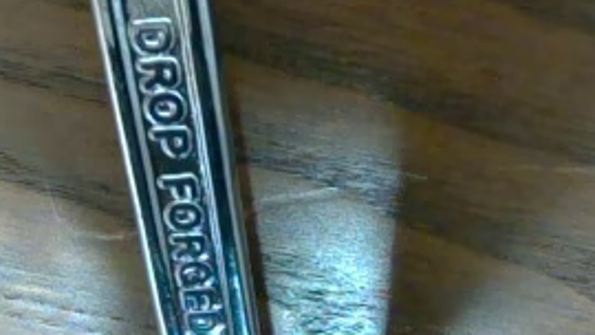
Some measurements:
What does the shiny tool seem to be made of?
Metal
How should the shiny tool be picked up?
Grip firmly across its narrow sides.
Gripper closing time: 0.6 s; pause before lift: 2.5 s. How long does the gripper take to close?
0.6 s
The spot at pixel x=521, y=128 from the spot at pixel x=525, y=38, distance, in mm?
10 mm
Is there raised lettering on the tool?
Yes, there is raised lettering along it.
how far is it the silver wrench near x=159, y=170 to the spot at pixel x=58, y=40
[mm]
16 mm
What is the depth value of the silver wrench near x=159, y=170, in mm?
74 mm
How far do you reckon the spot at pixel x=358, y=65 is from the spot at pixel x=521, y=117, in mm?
18 mm
